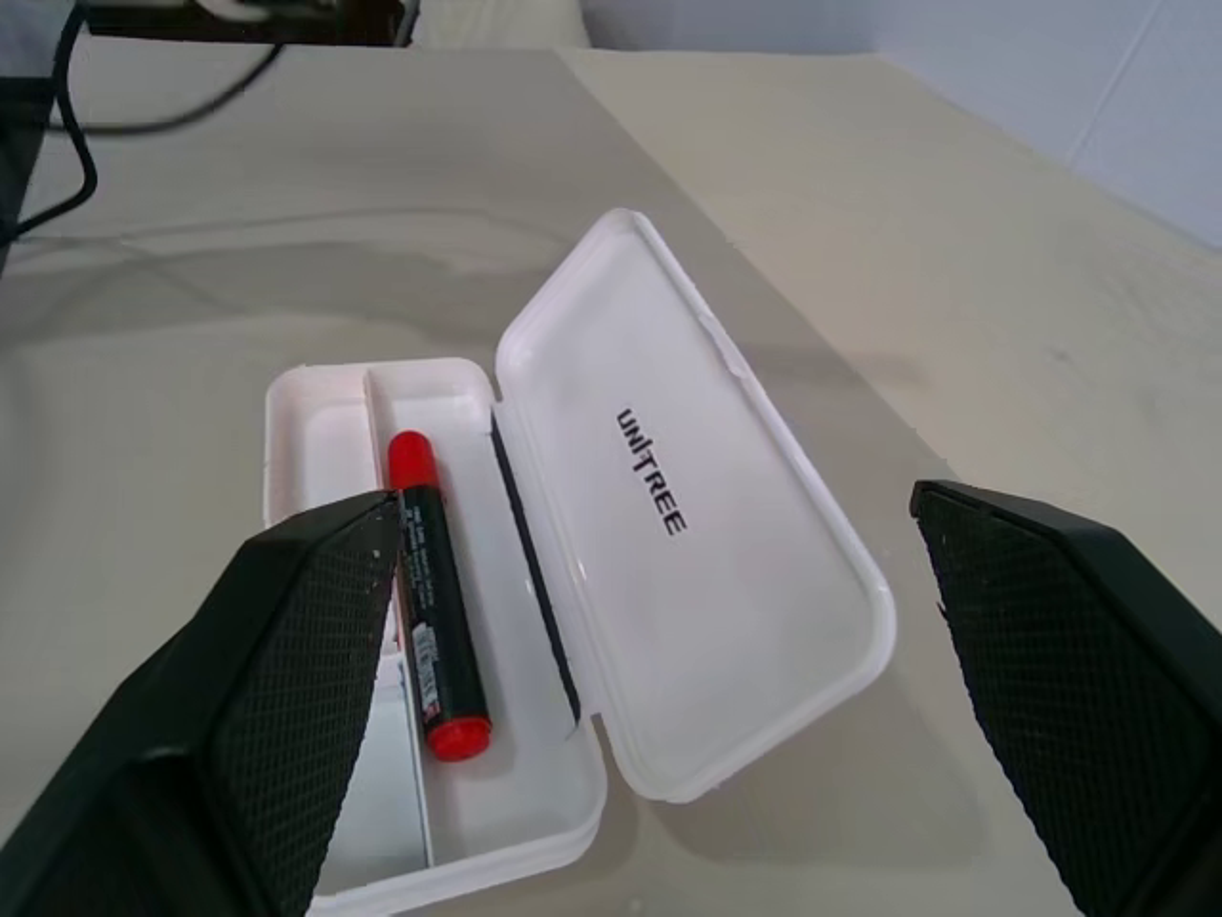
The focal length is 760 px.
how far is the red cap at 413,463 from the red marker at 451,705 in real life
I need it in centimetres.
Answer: 9.7 centimetres
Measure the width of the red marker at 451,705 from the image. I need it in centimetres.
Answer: 1.8 centimetres
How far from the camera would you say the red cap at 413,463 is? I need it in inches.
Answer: 10.9 inches
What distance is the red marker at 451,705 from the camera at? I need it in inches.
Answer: 8.5 inches
